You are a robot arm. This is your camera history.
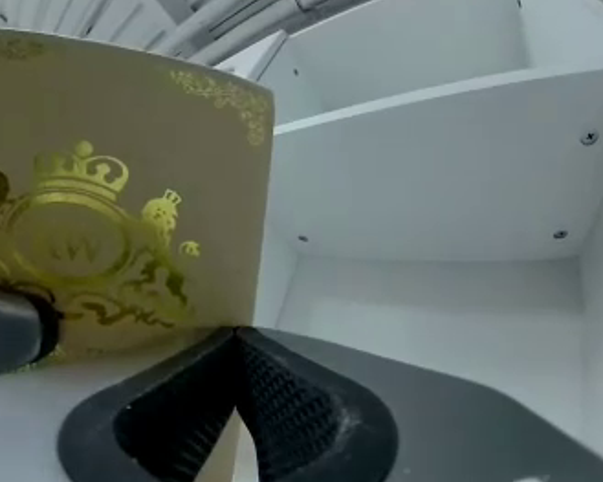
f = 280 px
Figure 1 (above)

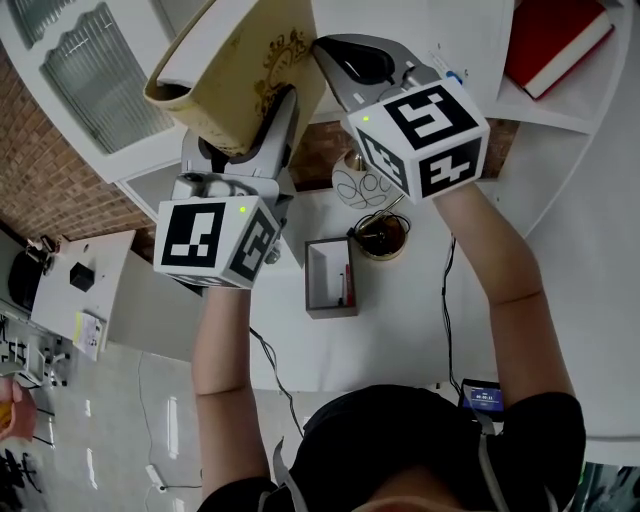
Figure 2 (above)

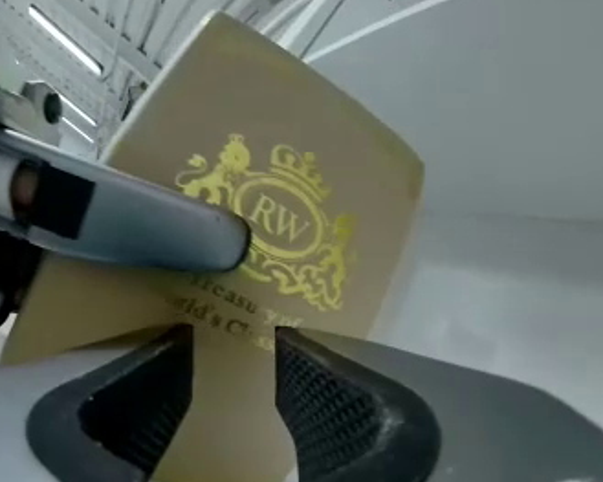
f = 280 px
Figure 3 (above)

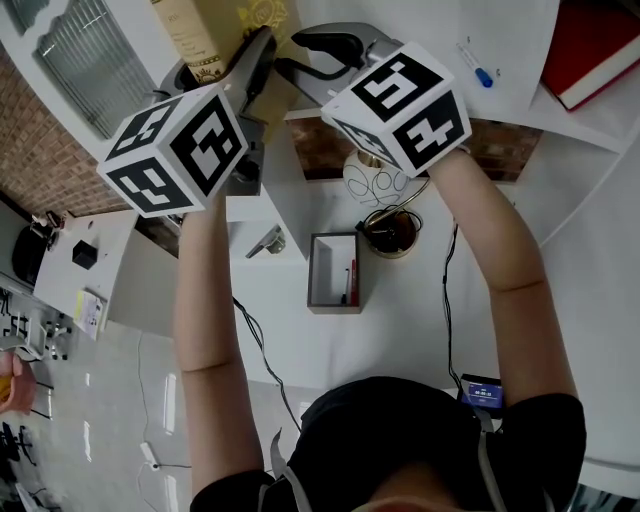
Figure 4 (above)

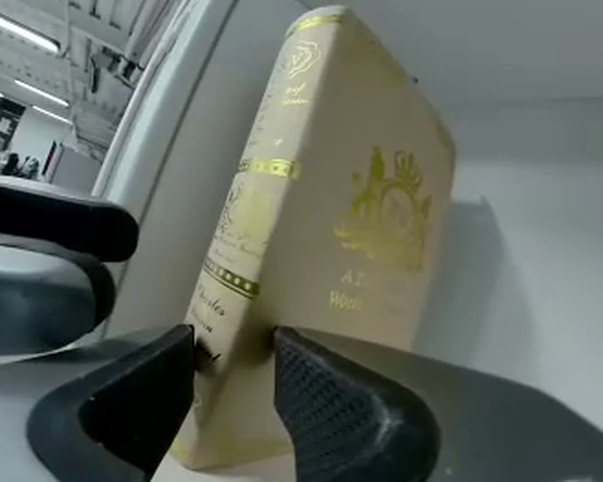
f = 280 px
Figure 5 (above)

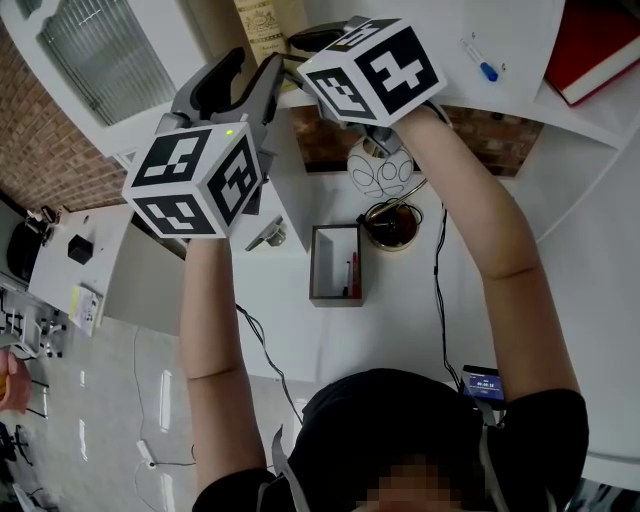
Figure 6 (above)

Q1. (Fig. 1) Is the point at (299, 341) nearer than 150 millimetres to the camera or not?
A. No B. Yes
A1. B.

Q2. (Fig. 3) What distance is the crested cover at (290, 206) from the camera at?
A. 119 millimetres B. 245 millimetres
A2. A.

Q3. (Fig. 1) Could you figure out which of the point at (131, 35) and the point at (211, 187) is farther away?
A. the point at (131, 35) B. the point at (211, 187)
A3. A.

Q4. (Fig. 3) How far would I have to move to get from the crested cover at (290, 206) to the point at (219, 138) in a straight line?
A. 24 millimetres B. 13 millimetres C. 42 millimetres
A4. C.

